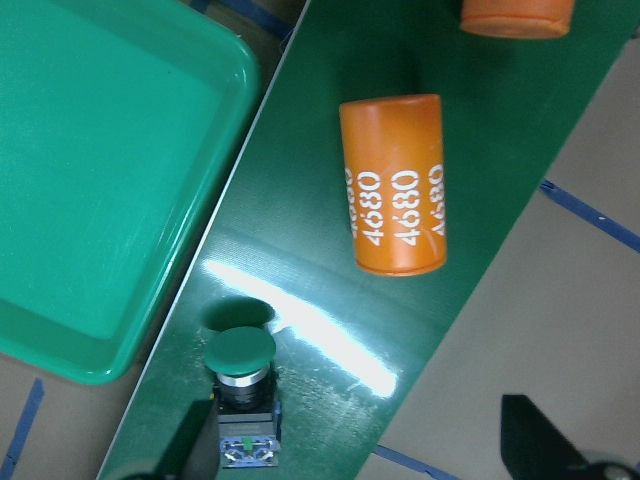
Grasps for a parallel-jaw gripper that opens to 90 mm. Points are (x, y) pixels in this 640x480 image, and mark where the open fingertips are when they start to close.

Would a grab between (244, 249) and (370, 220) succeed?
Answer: No

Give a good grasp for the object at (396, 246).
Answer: [[322, 188], [455, 172]]

